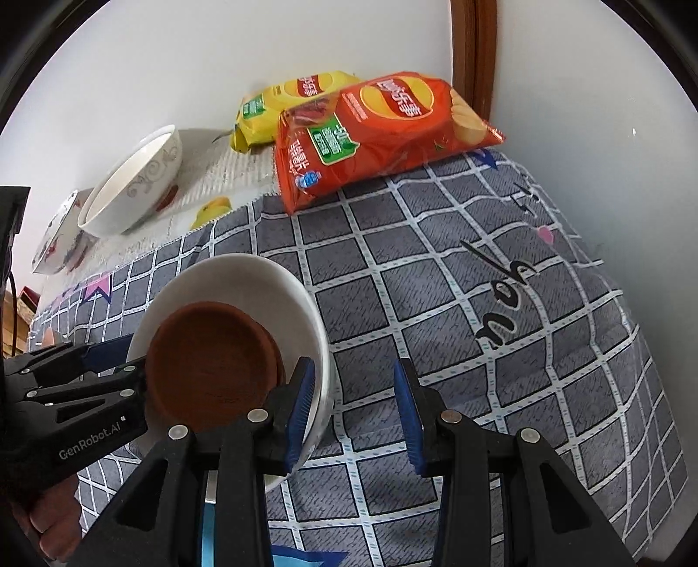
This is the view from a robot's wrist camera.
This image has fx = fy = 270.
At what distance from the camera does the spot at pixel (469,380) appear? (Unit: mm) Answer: Roughly 127 millimeters.
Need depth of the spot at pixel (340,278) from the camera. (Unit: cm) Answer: Roughly 17.5 centimeters.
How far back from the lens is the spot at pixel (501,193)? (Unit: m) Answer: Roughly 0.199 meters.
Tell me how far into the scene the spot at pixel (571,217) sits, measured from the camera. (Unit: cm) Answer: Roughly 26.8 centimeters.
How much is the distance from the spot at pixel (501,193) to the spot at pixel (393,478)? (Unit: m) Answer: Roughly 0.232 meters.
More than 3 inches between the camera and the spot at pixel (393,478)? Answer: Yes.
